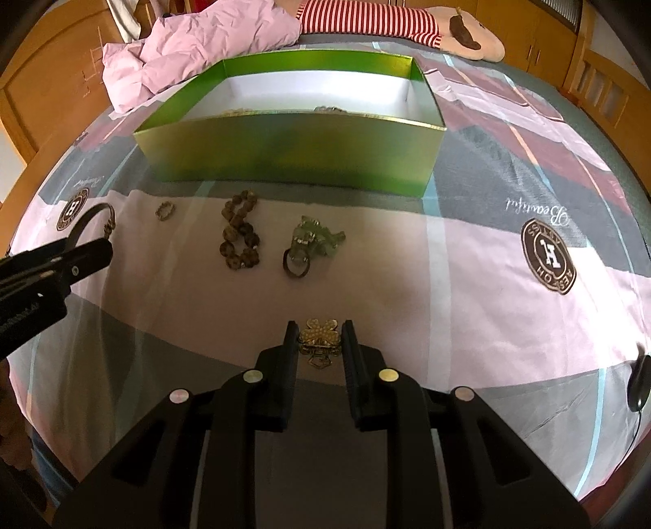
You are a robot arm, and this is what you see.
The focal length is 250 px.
viewer distance to the gold clover brooch located at column 320, row 333: 11.7 cm
the point at column 239, row 335 minus the point at column 354, row 440 depth: 3.2 cm
depth to the point at column 265, row 330: 15.2 cm
viewer distance to the point at column 374, row 449: 11.4 cm
the point at column 147, row 340 depth estimate: 14.7 cm
the point at column 239, row 335 distance from the point at column 374, row 449: 10.9 cm
the point at column 231, row 132 z-depth: 16.7 cm
real distance the gold clover brooch located at column 320, row 333 to the point at column 147, row 340: 13.5 cm
